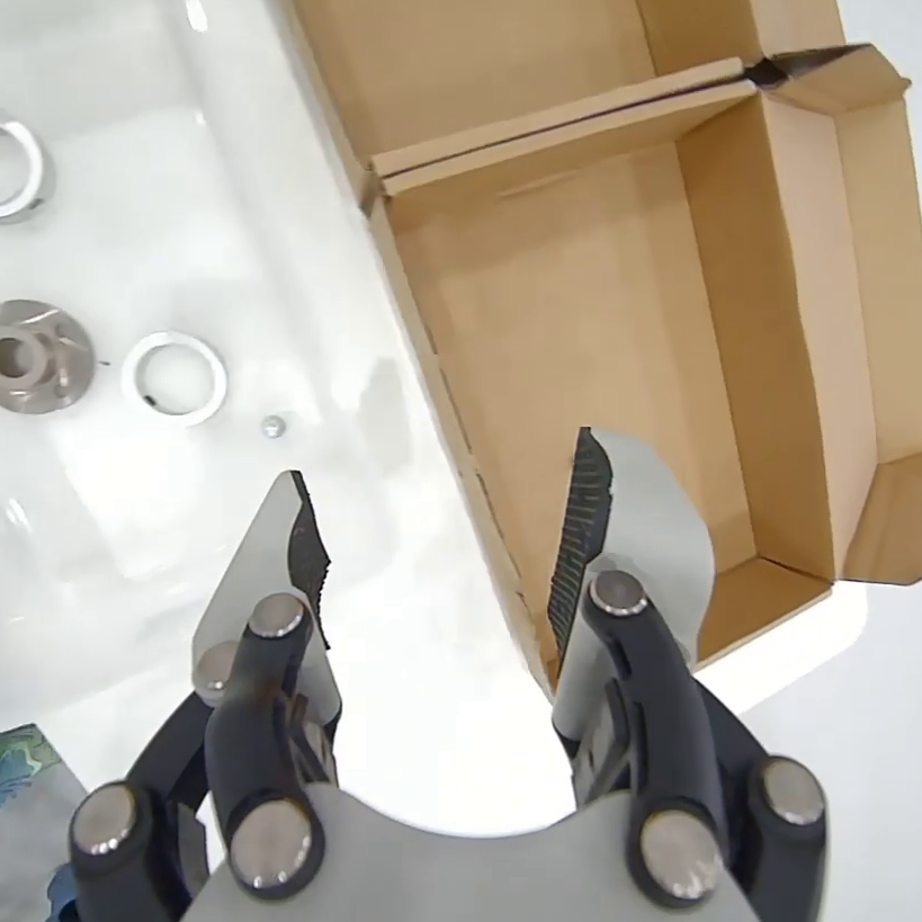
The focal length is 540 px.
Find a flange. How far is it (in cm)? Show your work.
Location: (30, 358)
Endpoints: (30, 301), (30, 414)
Apparent size = 414 − 301 = 113 px
Real size ≈ 5.6 cm
Depth = focal length × real size / apparent size = 540 × 5.6 / 113 = 26.8 cm
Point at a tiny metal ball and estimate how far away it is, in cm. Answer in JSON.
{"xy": [275, 424], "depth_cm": 30.6}
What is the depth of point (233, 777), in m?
0.066
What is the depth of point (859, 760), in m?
1.662
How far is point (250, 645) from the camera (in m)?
0.083
